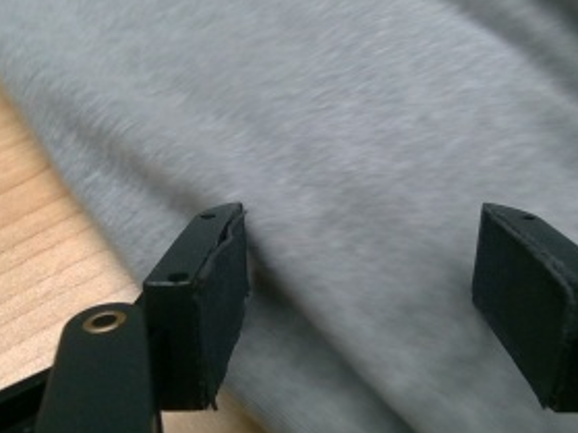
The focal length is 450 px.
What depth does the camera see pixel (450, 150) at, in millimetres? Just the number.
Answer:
136
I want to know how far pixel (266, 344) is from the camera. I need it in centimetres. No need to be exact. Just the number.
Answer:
10
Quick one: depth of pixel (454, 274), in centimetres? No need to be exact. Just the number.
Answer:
11
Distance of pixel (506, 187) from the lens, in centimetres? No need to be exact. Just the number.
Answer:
13
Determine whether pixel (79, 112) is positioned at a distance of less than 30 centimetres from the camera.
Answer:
Yep
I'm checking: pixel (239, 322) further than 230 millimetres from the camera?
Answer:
Nope
